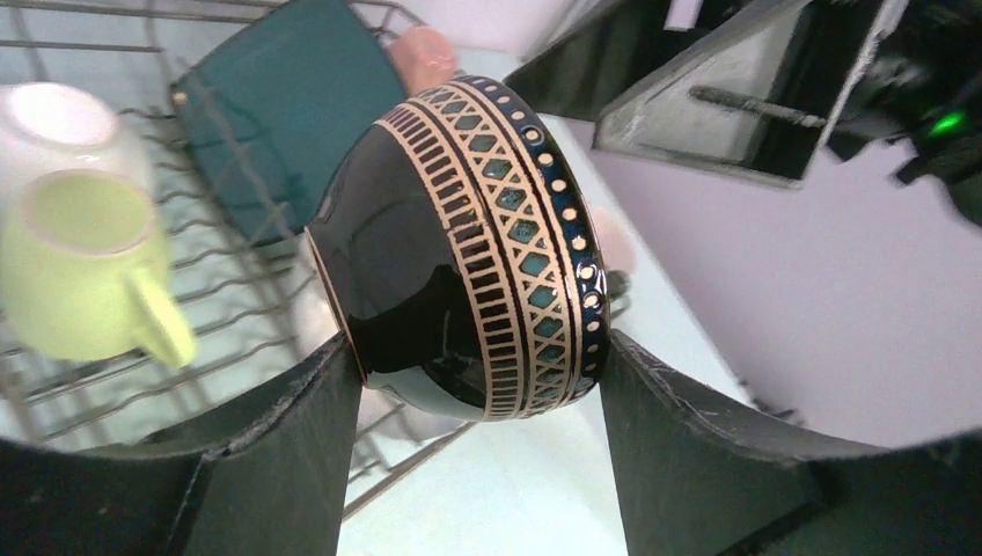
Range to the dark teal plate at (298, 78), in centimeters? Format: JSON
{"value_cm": 41.1}
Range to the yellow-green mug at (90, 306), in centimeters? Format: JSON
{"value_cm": 27.0}
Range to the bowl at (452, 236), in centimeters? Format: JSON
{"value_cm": 11.8}
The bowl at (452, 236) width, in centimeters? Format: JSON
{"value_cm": 7.1}
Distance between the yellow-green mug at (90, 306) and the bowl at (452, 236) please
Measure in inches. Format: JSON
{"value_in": 10.3}
